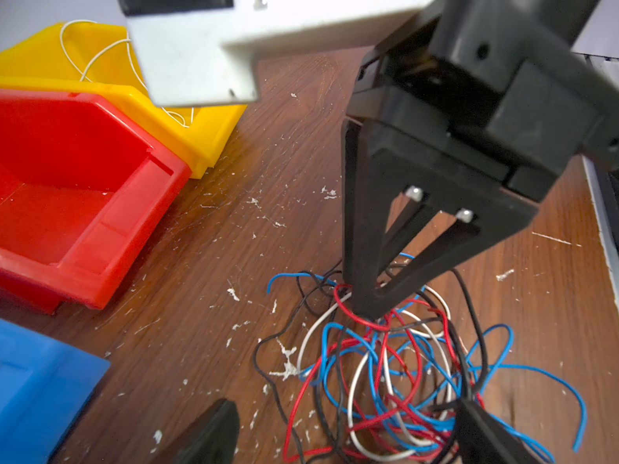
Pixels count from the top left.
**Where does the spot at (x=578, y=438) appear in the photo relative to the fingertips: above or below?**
Below

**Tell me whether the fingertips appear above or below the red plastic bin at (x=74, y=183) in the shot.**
Below

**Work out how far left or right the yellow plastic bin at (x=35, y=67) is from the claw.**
Left 27.6 cm

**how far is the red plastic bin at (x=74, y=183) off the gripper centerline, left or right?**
Left 24.2 cm

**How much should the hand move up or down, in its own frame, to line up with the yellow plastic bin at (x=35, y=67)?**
Up 12.3 cm

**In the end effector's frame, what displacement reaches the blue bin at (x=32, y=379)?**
Left 12.3 cm, up 0.1 cm and forward 1.0 cm

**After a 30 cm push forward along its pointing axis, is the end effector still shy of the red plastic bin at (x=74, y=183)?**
No

